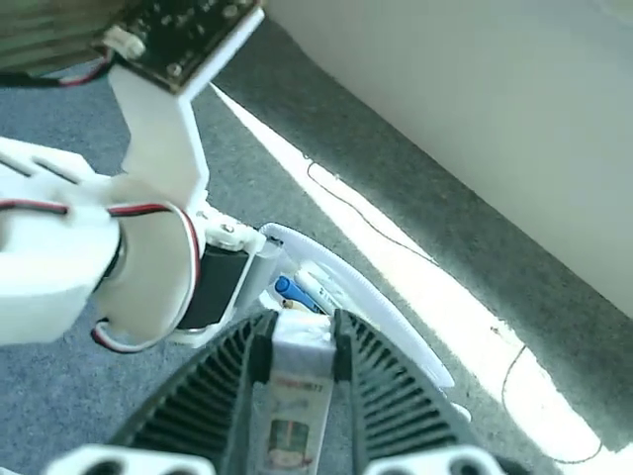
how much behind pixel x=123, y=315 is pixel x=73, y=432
Estimated 19.3 cm.
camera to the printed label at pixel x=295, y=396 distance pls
It's 11.6 cm away.
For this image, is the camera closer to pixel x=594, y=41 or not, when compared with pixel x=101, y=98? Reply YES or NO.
YES
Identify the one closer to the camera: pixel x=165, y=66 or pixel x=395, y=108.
Should be pixel x=165, y=66.
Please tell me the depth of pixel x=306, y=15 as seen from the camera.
63.2 cm from the camera.
